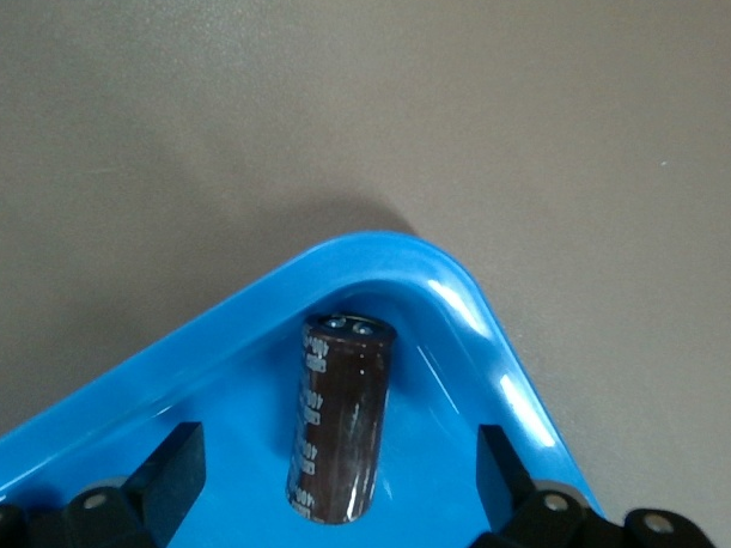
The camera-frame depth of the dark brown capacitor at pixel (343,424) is 13.4 cm.
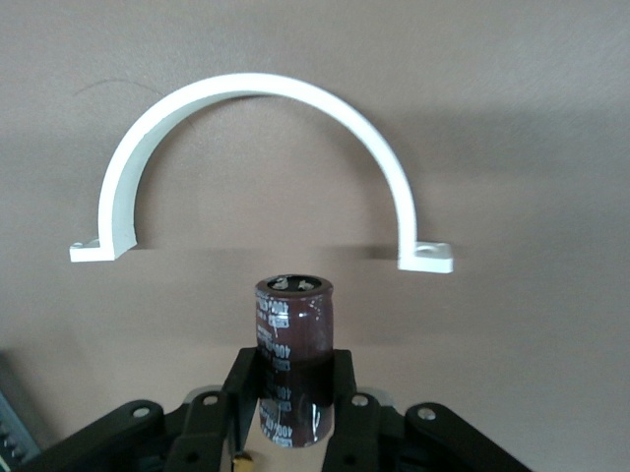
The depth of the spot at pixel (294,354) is 13.6 cm.
